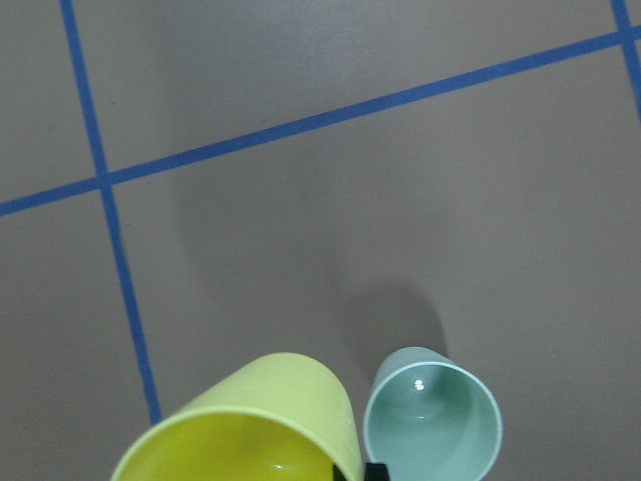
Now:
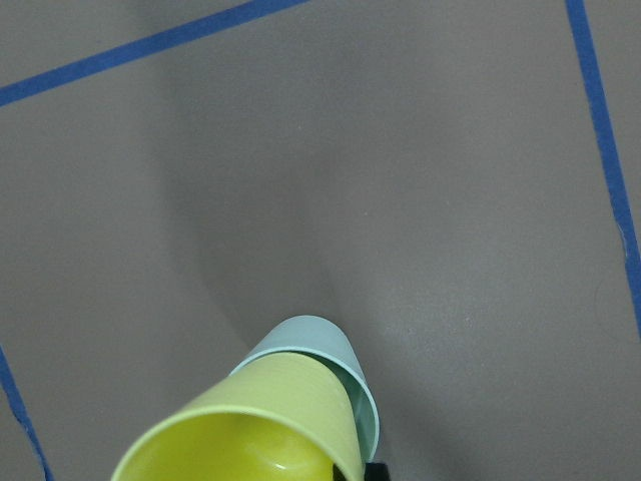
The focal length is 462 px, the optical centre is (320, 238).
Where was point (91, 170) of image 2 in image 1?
[246, 219]
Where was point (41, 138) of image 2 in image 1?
[208, 192]
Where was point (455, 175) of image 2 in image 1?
[546, 235]
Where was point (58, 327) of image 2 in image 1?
[203, 348]
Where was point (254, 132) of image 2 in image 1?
[381, 194]
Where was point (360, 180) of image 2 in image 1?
[466, 236]
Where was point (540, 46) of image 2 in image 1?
[615, 135]
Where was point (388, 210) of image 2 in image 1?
[489, 261]
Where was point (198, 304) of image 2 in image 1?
[325, 333]
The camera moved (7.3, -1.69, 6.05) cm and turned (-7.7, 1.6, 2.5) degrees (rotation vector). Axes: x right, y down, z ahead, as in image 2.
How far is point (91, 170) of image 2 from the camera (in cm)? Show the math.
Same point in image 1: (246, 219)
Lens distortion: small
Without the rotation = (246, 219) rotated by (7.7, -1.6, -2.5) degrees = (229, 159)
Disparity in x = 229 − 91 = 138 px
Pixels from centre = 229 − 320 = -91 px
Depth = (focal length × move right − pixels from centre × move ahead) / disparity = (462 × 7.3 − (-91) × 6.05) / 138 = (3372.6 − (-550.55)) / 138 = 3923.15 / 138 = 28.4 cm
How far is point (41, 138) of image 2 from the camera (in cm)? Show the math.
Same point in image 1: (208, 192)
Lens distortion: small
Without the rotation = (208, 192) rotated by (7.7, -1.6, -2.5) degrees = (188, 133)
Disparity in x = 188 − 41 = 147 px
Pixels from centre = 188 − 320 = -132 px
Depth = (focal length × move right − pixels from centre × move ahead) / disparity = (462 × 7.3 − (-132) × 6.05) / 147 = (3372.6 − (-798.6)) / 147 = 4171.2 / 147 = 28.4 cm
